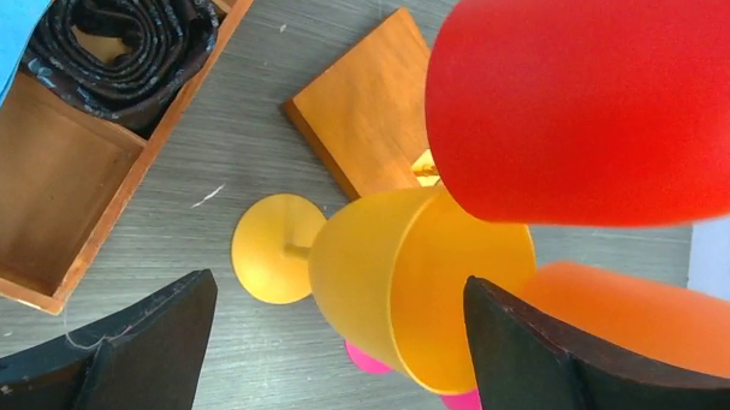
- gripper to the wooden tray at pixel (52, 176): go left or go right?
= left
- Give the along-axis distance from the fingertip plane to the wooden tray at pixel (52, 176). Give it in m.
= 0.095
